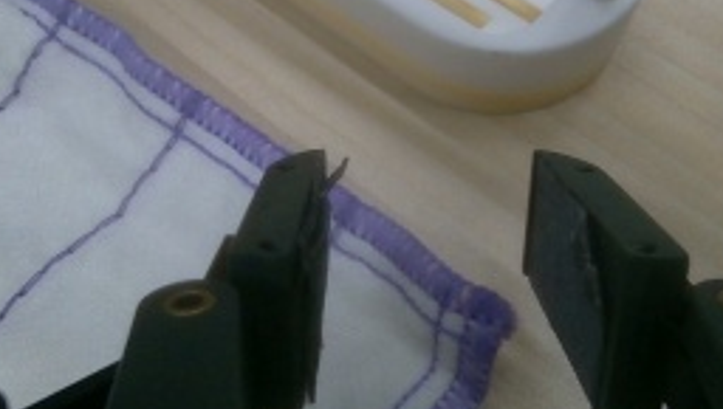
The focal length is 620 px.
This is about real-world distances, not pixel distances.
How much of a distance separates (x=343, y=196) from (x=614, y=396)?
3.06 inches

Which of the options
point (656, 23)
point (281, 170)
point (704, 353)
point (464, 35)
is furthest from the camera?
point (656, 23)

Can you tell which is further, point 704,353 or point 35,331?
point 35,331

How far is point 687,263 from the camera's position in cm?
6.9

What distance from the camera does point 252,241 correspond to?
7.6 centimetres

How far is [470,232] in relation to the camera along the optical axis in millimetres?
136

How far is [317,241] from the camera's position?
87mm

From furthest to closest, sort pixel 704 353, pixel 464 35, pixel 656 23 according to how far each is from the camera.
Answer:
pixel 656 23 > pixel 464 35 > pixel 704 353

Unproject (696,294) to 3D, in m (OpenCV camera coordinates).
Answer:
(0.037, 0.010, 0.068)

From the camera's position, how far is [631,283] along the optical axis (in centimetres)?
7.0

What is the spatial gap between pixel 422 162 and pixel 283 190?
2.37 inches

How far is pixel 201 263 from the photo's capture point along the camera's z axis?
0.450 ft

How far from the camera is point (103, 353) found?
0.432 ft

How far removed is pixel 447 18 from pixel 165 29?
79 mm

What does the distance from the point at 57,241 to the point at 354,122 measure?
2.89 inches

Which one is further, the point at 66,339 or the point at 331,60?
the point at 331,60

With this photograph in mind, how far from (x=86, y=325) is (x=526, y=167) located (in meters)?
0.103

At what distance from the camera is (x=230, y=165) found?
0.146 m

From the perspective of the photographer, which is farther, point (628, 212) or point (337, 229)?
point (337, 229)

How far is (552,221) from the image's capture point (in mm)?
91

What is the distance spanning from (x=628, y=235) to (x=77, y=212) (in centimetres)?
12.1

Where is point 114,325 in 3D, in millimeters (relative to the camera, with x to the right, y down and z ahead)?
(-53, 26, 134)

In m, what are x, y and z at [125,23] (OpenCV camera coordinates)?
(-0.064, -0.049, 0.165)
